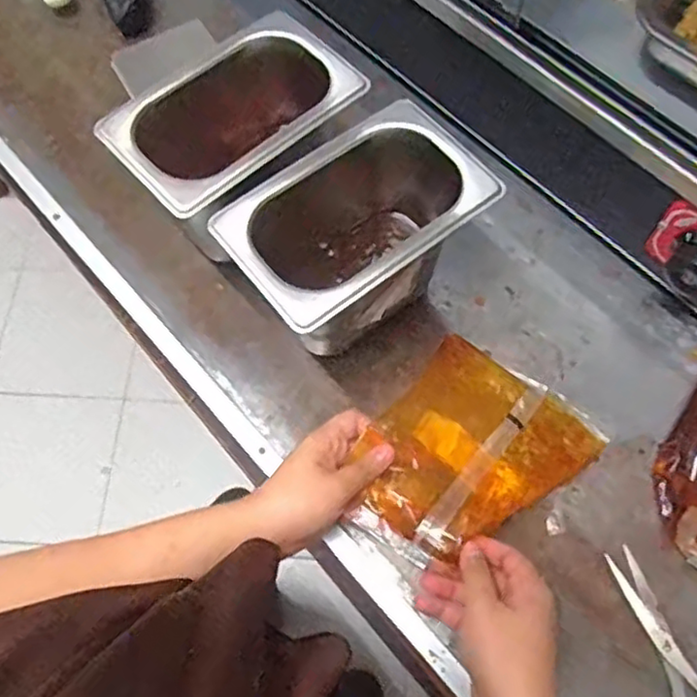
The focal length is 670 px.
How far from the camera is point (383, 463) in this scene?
1.540ft

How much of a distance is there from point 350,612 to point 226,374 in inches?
8.60

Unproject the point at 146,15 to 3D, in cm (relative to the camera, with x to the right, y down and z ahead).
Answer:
(-22.5, -37.0, 74.0)

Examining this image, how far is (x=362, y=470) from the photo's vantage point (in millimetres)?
465

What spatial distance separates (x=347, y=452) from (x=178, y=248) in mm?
252

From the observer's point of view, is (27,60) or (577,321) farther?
(27,60)

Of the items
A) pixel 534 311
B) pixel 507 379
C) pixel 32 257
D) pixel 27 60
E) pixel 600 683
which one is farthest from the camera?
pixel 32 257

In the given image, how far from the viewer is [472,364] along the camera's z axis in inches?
20.76

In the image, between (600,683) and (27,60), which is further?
(27,60)

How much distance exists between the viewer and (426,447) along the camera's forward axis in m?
0.49

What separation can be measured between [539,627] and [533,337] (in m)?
0.25

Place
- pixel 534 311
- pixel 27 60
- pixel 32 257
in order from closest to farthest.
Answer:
pixel 534 311, pixel 27 60, pixel 32 257

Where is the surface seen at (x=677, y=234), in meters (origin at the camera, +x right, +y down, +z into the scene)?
(0.249, -0.086, 0.505)

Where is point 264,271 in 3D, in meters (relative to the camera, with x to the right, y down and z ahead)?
(-0.054, -0.050, 0.428)

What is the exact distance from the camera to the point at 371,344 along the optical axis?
55.6 centimetres

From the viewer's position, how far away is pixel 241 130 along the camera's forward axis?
0.54m

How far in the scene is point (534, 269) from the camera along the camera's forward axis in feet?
1.95

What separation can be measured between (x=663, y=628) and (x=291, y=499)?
27.9cm

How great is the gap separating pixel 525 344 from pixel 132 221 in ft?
1.21

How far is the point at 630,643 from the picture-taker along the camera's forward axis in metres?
0.47

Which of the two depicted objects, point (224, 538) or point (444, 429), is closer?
point (224, 538)

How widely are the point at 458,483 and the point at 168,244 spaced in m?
0.33

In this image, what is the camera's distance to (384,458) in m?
0.47
